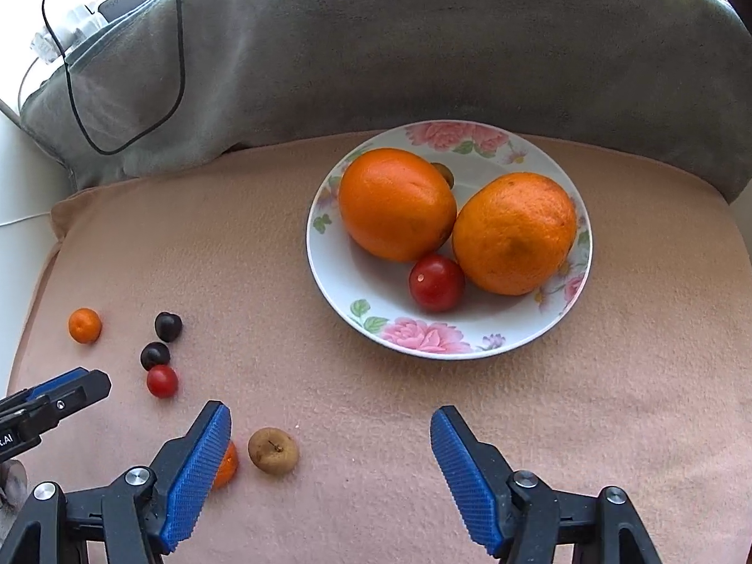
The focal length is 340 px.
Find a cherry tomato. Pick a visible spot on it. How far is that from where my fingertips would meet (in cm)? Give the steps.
Where the fingertips would meet: at (329, 413), depth ≈ 12.9 cm
Cherry tomato: at (437, 278), depth ≈ 17.4 cm
Forward = object depth − fingertip depth = 17.4 − 12.9 = 4.5 cm
Right of the fingertips ≈ 5.7 cm
Down from the fingertips ≈ -5.8 cm
Straight-line distance = √(forward² + right² + down²) = √(4.5² + 5.7² + (-5.8)²) = 9.3 cm
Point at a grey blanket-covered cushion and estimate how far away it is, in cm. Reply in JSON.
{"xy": [431, 52], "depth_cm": 16.6}
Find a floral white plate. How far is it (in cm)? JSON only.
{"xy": [366, 288], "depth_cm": 20.1}
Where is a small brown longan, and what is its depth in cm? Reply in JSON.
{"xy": [273, 451], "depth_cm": 17.5}
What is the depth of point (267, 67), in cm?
19.0
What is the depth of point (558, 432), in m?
0.148
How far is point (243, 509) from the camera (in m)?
0.187
